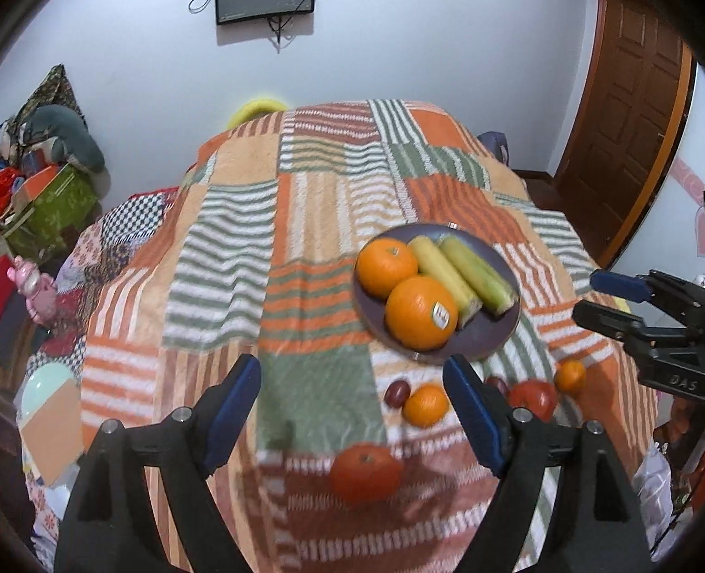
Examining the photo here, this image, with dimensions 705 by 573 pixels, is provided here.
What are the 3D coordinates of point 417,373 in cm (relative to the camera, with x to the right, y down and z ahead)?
(5.9, 7.9, 23.9)

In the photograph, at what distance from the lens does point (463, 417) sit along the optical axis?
0.087 metres

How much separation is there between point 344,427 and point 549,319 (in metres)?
0.261

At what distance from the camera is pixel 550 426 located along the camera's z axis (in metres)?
0.062

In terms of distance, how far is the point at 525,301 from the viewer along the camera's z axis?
28.6 centimetres

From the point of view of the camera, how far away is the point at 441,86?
1128mm

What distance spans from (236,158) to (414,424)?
48.0cm

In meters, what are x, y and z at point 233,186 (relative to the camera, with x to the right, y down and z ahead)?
(-0.194, -0.162, 0.408)

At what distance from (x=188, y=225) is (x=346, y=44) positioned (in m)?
1.145

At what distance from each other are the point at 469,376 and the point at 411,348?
0.514 feet

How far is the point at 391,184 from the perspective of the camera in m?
0.428

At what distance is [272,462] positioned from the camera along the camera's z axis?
0.173 metres

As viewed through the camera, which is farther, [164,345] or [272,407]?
[164,345]

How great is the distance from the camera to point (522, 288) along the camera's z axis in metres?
0.299

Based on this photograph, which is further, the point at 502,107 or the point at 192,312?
the point at 502,107

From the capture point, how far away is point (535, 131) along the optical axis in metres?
1.436

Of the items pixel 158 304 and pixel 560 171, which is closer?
pixel 158 304
